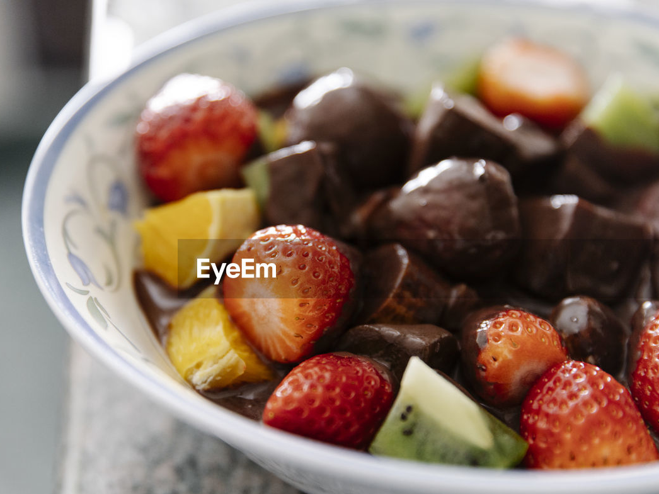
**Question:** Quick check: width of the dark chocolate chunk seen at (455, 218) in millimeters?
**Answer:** 27 mm

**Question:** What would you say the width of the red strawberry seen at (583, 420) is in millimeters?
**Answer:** 28 mm

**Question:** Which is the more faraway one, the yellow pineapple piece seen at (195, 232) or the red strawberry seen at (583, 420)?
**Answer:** the yellow pineapple piece

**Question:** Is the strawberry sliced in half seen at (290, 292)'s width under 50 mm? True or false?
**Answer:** true

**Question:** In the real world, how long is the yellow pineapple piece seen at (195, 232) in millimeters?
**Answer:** 32 mm

